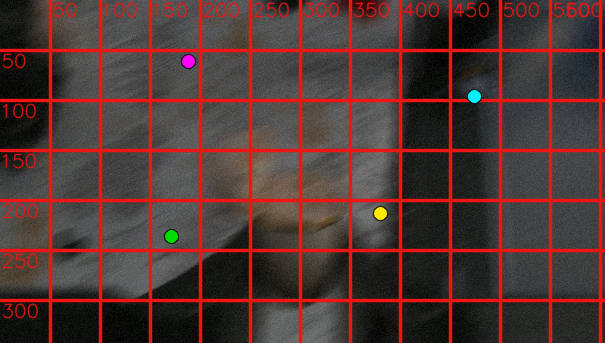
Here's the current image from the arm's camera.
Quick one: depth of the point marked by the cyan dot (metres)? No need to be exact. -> approx. 0.59 metres
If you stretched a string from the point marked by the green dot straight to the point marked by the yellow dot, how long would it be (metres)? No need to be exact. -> approx. 0.23 metres
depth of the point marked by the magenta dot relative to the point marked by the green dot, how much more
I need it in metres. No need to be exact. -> approx. 0.12 metres
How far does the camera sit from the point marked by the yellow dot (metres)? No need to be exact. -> approx. 0.46 metres
